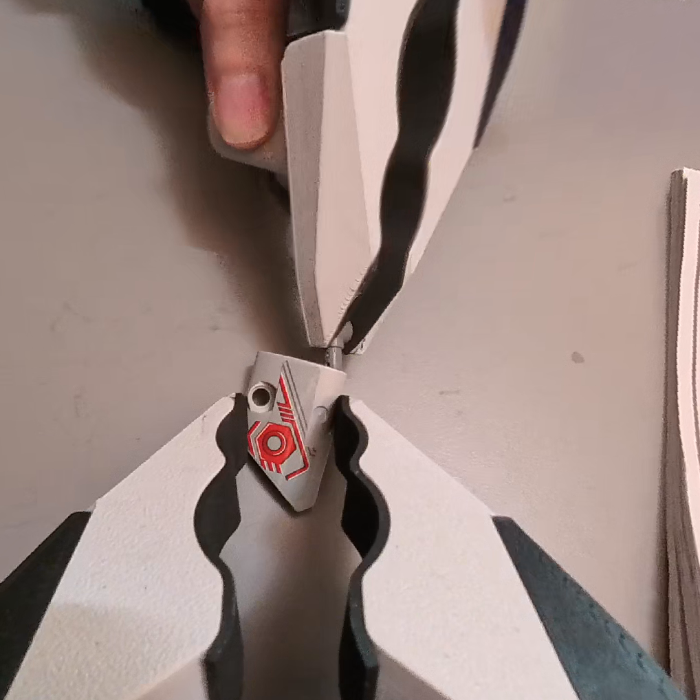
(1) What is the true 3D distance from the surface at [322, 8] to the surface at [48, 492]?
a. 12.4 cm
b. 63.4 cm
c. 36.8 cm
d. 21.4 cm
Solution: a.
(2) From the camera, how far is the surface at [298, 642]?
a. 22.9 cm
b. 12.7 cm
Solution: b.
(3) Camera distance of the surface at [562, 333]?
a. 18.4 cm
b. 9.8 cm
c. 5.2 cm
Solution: a.
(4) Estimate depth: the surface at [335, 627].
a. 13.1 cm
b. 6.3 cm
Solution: a.
